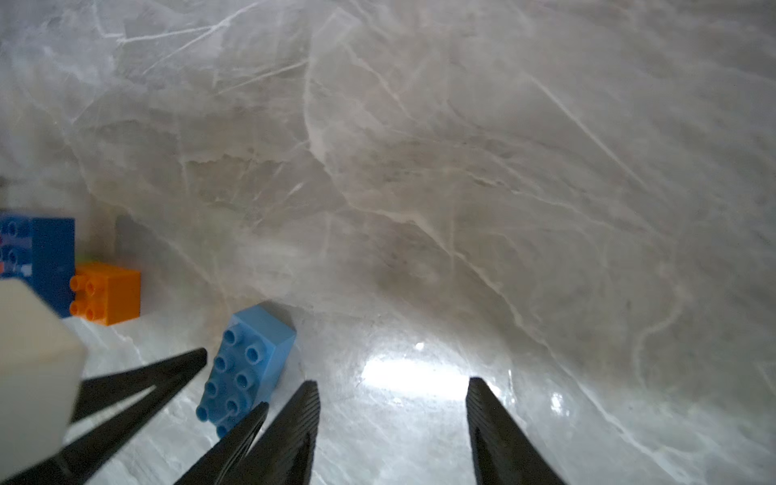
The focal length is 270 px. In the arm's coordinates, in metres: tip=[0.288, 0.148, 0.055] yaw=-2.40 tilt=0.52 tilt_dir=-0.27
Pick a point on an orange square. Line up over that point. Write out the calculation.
Orange square: at (106, 287)
Spot straight below the gripper: (414, 344)
Error right in the picture ≈ -0.200 m
Error up in the picture ≈ 0.019 m
Picture right, in the arm's axes = (cos(yaw), sin(yaw)) = (cos(-2.40), sin(-2.40)) = (-0.737, -0.675)
Picture up, in the arm's axes = (-sin(yaw), cos(yaw)) = (0.675, -0.737)
Move = error right × picture right + error up × picture up = -0.200 × (-0.737, -0.675) + 0.019 × (0.675, -0.737) = (0.160, 0.121) m
New position = tip + move = (0.288, 0.148) + (0.160, 0.121) = (0.448, 0.269) m
Distance to move = √(0.160² + 0.121²) = 0.201 m
Lined up before moving (within 0.02 m)? 0.201 ≥ 0.02, so no
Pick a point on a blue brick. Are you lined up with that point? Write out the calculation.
Blue brick: at (257, 342)
Spot straight below the gripper: (414, 344)
Error right in the picture ≈ -0.080 m
Error up in the picture ≈ -0.001 m
Picture right, in the arm's axes = (cos(yaw), sin(yaw)) = (cos(-2.40), sin(-2.40)) = (-0.737, -0.675)
Picture up, in the arm's axes = (-sin(yaw), cos(yaw)) = (0.675, -0.737)
Move = error right × picture right + error up × picture up = -0.080 × (-0.737, -0.675) + (-0.001) × (0.675, -0.737) = (0.058, 0.055) m
New position = tip + move = (0.288, 0.148) + (0.058, 0.055) = (0.346, 0.203) m
Distance to move = √(0.058² + 0.055²) = 0.080 m
Lined up (within 0.02 m)? 0.080 ≥ 0.02, so no
